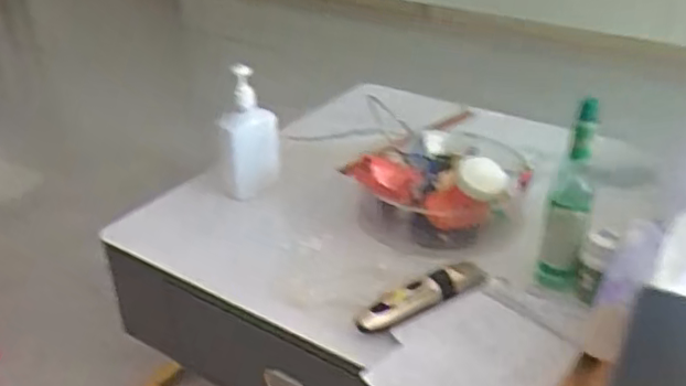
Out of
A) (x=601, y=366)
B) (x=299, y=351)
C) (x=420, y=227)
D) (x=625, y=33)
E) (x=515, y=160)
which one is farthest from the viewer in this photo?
(x=625, y=33)

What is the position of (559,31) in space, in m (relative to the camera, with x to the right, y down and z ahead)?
(0.896, -0.668, 2.741)

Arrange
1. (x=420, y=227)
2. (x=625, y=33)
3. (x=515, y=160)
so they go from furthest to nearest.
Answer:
(x=625, y=33), (x=515, y=160), (x=420, y=227)

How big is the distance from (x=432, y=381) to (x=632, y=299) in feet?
0.71

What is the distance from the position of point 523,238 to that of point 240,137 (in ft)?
1.48

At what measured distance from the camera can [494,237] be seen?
2.859 ft

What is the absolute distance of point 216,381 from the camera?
3.030 feet

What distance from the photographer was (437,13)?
9.335 feet

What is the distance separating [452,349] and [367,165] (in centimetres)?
28.3

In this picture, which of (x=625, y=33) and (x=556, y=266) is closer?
(x=556, y=266)

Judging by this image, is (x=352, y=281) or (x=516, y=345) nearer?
(x=516, y=345)

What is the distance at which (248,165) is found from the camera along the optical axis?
1.04 metres

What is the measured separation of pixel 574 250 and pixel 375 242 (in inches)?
10.67

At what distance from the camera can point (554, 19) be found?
260.6cm

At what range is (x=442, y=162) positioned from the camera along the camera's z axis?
0.96 metres

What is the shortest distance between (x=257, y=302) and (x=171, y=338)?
19.6cm

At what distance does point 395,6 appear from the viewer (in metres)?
2.50

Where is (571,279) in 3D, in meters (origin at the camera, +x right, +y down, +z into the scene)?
(0.280, 0.106, 0.811)

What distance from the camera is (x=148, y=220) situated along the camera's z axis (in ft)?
3.07

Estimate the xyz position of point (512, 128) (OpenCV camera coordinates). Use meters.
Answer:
(0.315, -0.120, 1.234)

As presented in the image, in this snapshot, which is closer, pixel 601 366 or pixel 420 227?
pixel 601 366

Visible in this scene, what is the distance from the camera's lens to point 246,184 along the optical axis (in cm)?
105.9

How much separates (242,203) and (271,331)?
288mm
